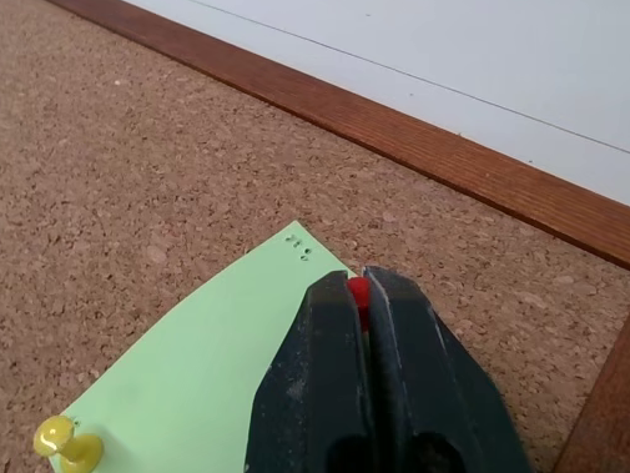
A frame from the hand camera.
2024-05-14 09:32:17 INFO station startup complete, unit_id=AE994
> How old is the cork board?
I can't tell the cork board's age from the photo.
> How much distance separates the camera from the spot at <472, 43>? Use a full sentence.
In camera coordinates, the spot at <472, 43> has a depth of 21.1 cm.
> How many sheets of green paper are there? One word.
One
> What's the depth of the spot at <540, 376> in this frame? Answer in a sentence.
The distance between the camera and the spot at <540, 376> comes out to 9.7 cm.
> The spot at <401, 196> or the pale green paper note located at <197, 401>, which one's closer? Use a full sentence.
Of the pale green paper note located at <197, 401> and the spot at <401, 196>, the lower depth value goes to the pale green paper note located at <197, 401>.
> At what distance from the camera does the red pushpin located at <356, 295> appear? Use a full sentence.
The red pushpin located at <356, 295> sits 9.3 cm from the camera.
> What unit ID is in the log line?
The unit ID is AE994.
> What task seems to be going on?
The gripper seems to be pinning a paper note to a cork board, or unpinning it.
